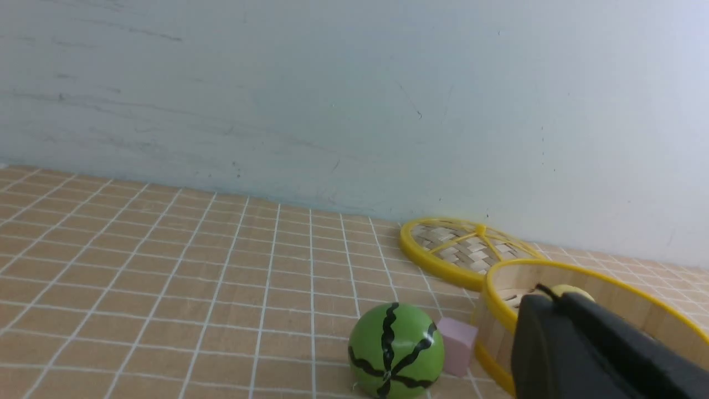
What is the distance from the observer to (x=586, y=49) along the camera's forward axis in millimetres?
688

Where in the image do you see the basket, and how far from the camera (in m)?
(498,310), 0.433 m

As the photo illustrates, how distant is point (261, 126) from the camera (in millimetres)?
675

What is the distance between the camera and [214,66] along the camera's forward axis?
2.098ft

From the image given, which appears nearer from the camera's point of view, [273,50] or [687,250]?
[273,50]

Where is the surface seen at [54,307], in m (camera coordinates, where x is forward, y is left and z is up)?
(0.395, 0.239, -0.080)

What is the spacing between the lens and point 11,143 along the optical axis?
25.40 inches

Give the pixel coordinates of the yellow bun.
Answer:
(571,289)

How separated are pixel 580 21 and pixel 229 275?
0.56m

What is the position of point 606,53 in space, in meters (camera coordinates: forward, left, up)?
(0.693, -0.343, 0.210)

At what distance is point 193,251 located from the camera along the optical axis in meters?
0.54

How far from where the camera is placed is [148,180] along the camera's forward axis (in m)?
0.69

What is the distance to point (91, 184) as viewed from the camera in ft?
2.12

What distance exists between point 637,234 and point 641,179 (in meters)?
0.10

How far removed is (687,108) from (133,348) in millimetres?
786

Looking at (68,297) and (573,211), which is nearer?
(68,297)

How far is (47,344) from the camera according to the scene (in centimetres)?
35.3

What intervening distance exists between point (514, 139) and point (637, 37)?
21.1 centimetres

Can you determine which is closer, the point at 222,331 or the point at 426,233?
the point at 222,331
